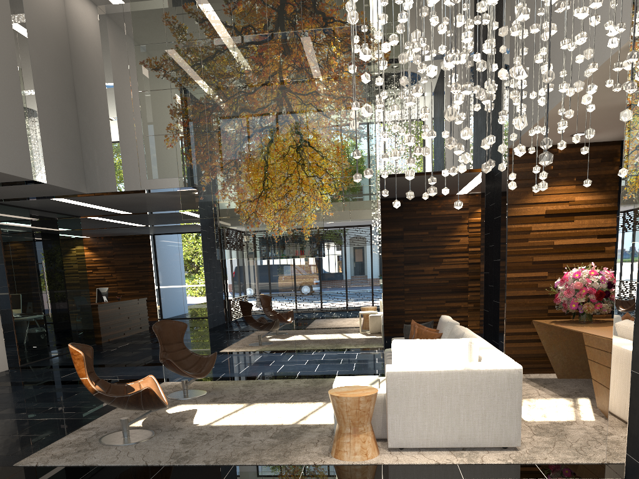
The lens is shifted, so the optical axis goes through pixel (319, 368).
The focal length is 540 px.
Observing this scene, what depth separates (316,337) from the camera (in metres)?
8.56

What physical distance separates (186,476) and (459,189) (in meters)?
8.11

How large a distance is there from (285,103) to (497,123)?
9.14ft

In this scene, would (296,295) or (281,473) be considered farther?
(296,295)

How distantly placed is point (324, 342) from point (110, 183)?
4.20 meters

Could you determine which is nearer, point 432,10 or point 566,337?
point 432,10

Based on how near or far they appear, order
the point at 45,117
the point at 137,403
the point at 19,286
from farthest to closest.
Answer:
the point at 19,286 → the point at 45,117 → the point at 137,403

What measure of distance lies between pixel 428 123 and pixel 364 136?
1.34 metres

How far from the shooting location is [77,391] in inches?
284

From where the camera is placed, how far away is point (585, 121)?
5387 mm

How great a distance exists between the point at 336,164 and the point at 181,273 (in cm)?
1175

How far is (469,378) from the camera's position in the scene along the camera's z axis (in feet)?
13.5

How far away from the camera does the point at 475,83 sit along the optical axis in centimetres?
764

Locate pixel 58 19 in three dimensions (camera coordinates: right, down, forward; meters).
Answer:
(-3.81, -5.10, 7.85)

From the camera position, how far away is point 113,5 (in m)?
7.95

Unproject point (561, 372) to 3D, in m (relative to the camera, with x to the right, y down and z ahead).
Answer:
(2.97, 0.05, 6.61)

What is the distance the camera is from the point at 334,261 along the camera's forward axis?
8.31 meters

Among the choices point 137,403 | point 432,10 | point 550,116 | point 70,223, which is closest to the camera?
point 432,10

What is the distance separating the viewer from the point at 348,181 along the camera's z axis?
719 cm

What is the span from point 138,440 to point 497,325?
16.0 feet

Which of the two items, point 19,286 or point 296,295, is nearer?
point 296,295

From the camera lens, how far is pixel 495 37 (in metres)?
7.00

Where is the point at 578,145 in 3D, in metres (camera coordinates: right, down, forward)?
(3.07, -2.66, 6.39)
